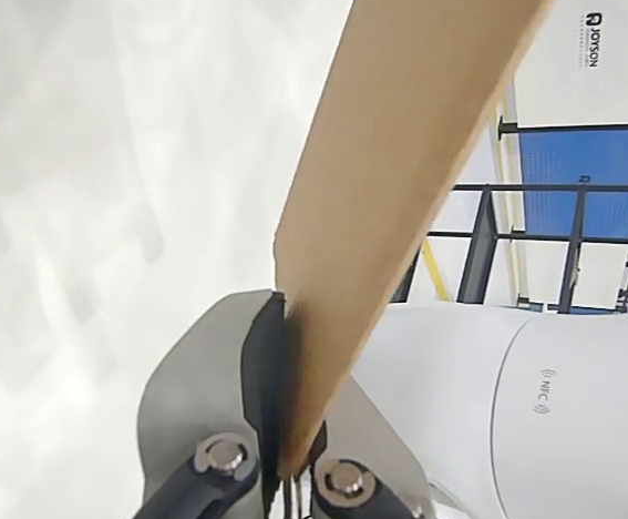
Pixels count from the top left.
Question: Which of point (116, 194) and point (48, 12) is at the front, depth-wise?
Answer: That would be point (48, 12).

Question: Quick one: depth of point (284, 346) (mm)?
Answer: 125 millimetres.

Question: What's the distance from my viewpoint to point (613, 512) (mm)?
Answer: About 377 millimetres from the camera.

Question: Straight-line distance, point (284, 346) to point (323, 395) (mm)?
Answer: Looks like 28 millimetres.

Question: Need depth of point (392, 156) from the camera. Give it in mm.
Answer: I'd say 92 millimetres.

